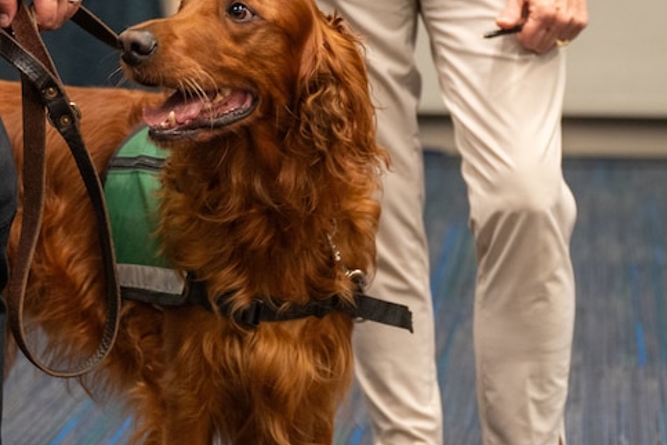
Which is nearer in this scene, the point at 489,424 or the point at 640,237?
the point at 489,424

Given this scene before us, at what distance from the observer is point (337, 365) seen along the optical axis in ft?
6.11

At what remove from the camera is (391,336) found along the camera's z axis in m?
2.16

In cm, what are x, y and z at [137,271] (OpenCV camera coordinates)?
(-26, 6, 188)

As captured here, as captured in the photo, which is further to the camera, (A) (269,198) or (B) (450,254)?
(B) (450,254)

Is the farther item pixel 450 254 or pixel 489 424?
pixel 450 254

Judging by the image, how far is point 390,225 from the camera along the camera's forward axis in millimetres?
2127

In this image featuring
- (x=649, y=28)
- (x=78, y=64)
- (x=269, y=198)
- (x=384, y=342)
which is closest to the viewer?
(x=269, y=198)

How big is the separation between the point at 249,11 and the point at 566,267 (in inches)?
23.7

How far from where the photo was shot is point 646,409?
2.84 meters

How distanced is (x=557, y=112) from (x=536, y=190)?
5.8 inches

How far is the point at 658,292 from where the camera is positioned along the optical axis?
366 centimetres

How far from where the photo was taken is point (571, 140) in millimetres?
5371

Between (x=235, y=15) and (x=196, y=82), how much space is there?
11 cm

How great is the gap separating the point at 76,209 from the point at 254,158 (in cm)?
35

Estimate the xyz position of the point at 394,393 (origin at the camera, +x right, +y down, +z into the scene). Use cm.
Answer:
(10, 27, 218)

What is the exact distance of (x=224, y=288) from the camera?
1.79 m

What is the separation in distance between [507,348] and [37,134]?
0.73 meters

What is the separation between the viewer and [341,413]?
6.63 feet

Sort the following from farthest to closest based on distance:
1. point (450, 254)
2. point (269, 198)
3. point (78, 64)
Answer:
point (450, 254) → point (78, 64) → point (269, 198)

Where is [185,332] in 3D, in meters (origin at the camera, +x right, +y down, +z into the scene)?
(-0.19, 0.14, 1.83)

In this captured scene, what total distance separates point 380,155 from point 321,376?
0.99 feet

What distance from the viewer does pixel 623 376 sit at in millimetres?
3044
